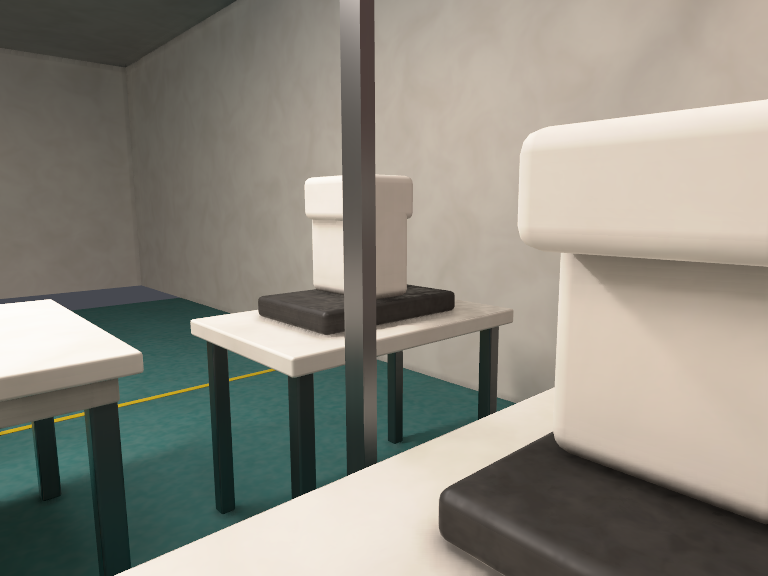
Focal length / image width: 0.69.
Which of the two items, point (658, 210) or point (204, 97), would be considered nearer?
point (658, 210)

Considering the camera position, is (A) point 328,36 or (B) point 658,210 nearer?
(B) point 658,210

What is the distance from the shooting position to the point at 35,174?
7024mm

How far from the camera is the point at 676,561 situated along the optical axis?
0.507m

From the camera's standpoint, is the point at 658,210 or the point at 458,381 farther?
the point at 458,381

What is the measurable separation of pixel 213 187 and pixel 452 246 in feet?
11.476

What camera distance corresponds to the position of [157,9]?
5365mm

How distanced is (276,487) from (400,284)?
1042 millimetres

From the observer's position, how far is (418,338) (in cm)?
180.4

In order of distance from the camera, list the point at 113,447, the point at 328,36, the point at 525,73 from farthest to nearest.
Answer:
the point at 328,36
the point at 525,73
the point at 113,447

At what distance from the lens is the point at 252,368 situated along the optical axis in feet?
12.858

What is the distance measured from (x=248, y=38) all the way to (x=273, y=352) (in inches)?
174.30

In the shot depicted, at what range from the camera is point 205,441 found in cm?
270.6

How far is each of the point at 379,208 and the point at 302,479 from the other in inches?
35.80

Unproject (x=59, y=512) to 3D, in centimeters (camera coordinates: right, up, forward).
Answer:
(-126.0, -87.2, 208.3)

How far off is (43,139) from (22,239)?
134.0cm

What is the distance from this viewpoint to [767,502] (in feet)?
1.778

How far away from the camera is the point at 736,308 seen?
544mm

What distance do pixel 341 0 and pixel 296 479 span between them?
4.230ft

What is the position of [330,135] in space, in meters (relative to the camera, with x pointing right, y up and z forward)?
(-0.427, 1.216, 4.277)

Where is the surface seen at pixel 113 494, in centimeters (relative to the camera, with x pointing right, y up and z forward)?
(-72.6, -55.4, 144.0)

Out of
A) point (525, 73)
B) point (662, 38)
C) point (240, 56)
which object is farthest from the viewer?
point (240, 56)

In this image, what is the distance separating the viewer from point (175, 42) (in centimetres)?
626.9
